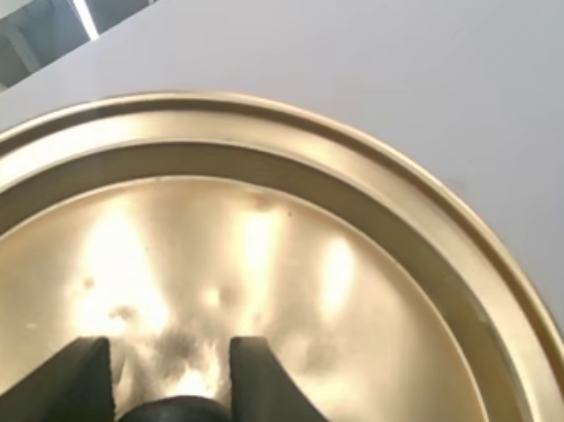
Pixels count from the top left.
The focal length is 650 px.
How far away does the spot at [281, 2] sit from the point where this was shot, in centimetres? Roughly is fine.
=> ~30 centimetres
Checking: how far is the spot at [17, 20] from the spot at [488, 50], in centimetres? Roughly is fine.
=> ~217 centimetres
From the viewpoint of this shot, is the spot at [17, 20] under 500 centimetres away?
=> yes
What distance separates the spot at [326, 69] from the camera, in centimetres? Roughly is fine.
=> ~29 centimetres
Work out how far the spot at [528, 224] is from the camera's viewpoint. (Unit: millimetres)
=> ~265 millimetres
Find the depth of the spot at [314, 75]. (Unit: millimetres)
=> ~289 millimetres
